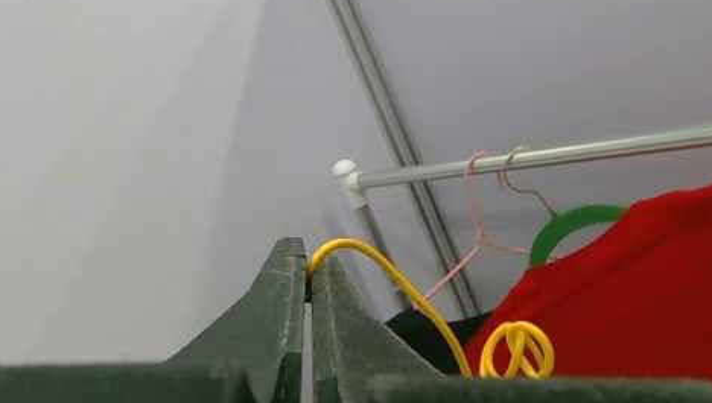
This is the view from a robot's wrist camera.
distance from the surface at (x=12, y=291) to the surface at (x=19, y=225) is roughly 6 cm
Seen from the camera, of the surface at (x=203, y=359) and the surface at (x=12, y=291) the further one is the surface at (x=12, y=291).
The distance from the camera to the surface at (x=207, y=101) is 80 cm.
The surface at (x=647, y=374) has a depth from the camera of 74 cm.
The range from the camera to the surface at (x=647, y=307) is 71 cm.
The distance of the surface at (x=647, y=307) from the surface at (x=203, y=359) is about 71 cm.
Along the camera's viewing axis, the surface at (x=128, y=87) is 73 cm out.
